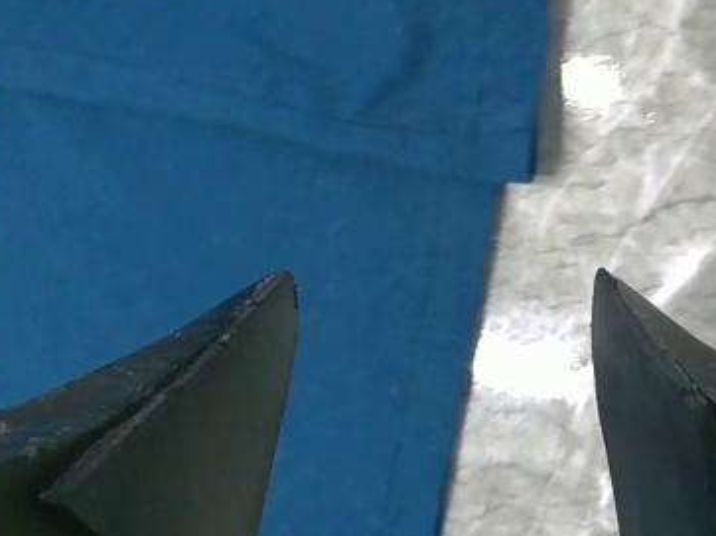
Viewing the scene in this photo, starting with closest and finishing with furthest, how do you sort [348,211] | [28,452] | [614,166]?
[28,452]
[614,166]
[348,211]

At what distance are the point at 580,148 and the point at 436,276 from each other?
0.205ft

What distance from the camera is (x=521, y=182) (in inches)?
8.92

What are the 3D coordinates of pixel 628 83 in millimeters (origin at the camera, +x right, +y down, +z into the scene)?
(75, -52, 207)

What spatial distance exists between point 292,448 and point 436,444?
0.201 ft

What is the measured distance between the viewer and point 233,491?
0.117 meters

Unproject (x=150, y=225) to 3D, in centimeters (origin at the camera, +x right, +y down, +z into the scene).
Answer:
(-8.1, -1.7, 32.2)

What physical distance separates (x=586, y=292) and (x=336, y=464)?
0.114 meters

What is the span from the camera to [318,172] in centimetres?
27.0

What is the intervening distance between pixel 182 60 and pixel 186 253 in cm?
7.4

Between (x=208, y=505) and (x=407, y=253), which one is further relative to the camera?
(x=407, y=253)

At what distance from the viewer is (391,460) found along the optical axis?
0.885 feet

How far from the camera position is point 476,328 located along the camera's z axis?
0.244m

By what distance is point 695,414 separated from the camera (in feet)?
0.260

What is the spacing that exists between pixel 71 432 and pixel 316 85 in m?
0.199

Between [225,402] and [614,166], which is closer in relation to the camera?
[225,402]

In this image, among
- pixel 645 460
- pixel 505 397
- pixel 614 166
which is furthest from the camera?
pixel 505 397

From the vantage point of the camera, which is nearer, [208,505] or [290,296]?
[208,505]

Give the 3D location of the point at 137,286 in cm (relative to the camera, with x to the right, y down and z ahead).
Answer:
(-8.8, 0.7, 33.1)

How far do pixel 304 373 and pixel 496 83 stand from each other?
125 millimetres

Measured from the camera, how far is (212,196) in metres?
0.301

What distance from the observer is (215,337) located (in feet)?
0.371

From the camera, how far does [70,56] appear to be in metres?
0.334
